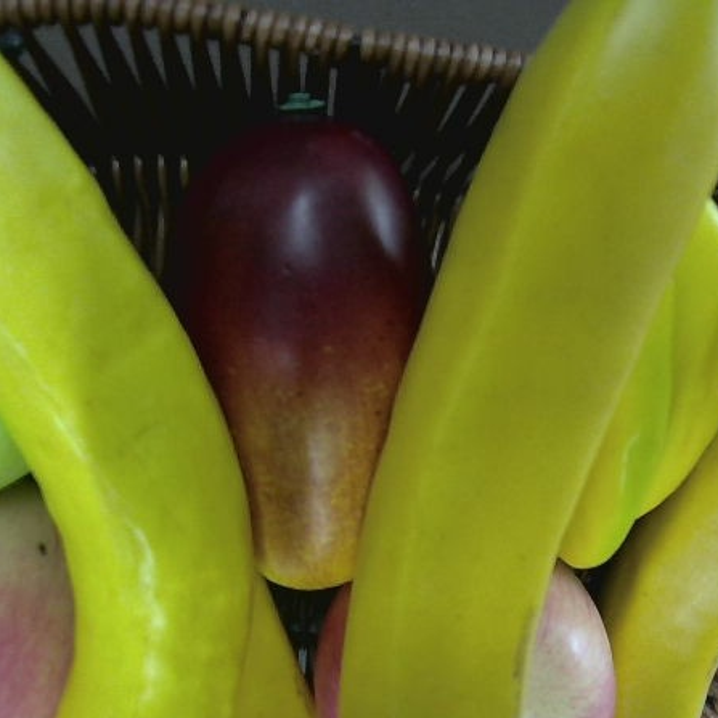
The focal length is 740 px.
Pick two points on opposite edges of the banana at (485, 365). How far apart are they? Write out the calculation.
True size: about 3.8 cm
Edge pixels: (416, 342), (612, 408)
Size in pixels = sqrt((612 - 416)^2 + (408 - 342)^2) = 207 px
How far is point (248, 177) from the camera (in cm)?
15.4
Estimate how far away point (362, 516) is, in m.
0.173
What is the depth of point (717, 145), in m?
0.118
